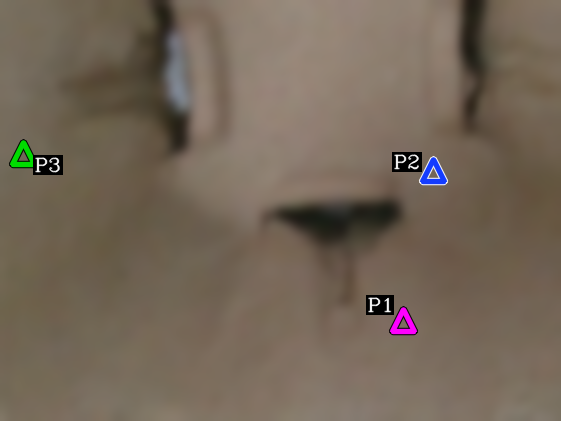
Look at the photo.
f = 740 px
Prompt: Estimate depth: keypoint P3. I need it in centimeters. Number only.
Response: 8.5

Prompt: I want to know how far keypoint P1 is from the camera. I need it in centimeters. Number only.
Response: 10.0

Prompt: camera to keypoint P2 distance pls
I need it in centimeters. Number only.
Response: 11.3

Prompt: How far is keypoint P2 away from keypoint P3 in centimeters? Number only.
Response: 5.9

